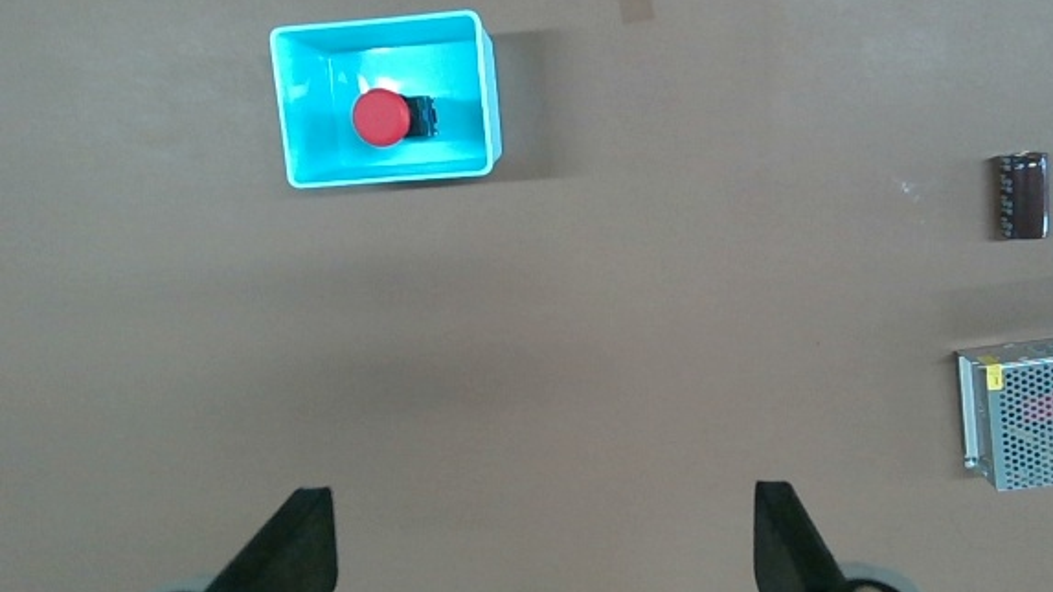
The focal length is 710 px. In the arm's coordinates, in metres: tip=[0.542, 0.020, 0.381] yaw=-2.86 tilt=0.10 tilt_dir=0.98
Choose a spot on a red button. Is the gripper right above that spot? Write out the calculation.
Red button: at (381, 118)
Going straight down, the gripper lands at: (620, 235)
Offset right in the image ~ -0.151 m
Offset up in the image ~ 0.092 m
Image right, in the arm's axes = (cos(yaw), sin(yaw)) = (cos(-2.86), sin(-2.86)) = (-0.961, -0.278)
Image up, in the arm's axes = (-sin(yaw), cos(yaw)) = (0.278, -0.961)
Move = offset right * image right + offset up * image up = -0.151 * (-0.961, -0.278) + 0.092 * (0.278, -0.961) = (0.171, -0.046) m
New position = tip + move = (0.542, 0.020) + (0.171, -0.046) = (0.713, -0.026) m
Length of the move = sqrt(0.171**2 + (-0.046)**2) = 0.177 m
Lined up (within 0.02 m)? 0.177 >= 0.02, so no
